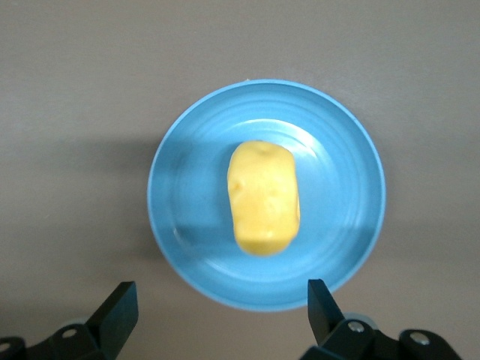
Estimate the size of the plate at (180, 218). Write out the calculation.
Physical span ≈ 19.6 cm
Edges: (147, 195), (385, 195)
Span in pixels = 385 - 147 = 238 px
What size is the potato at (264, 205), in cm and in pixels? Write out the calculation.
Physical span ≈ 8.9 cm
Edges: (257, 141), (270, 255)
Span in pixels = √((270 - 257)² + (255 - 141)²) = 115 px
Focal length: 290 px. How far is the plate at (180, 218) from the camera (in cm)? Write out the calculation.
Distance from the camera = focal length · physical span / span in pixels = 290 · 19.6 / 238 = 23.9 cm
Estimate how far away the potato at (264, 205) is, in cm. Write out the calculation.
Distance from the camera = focal length · physical span / span in pixels = 290 · 8.9 / 115 = 22.4 cm
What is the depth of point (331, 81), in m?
0.244
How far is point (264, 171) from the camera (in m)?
0.213
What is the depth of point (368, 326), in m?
0.104
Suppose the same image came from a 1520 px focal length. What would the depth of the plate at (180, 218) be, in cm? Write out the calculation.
Distance from the camera = focal length · physical span / span in pixels = 1520 · 19.6 / 238 = 125.2 cm
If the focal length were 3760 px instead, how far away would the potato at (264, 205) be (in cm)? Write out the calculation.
Distance from the camera = focal length · physical span / span in pixels = 3760 · 8.9 / 115 = 291.0 cm
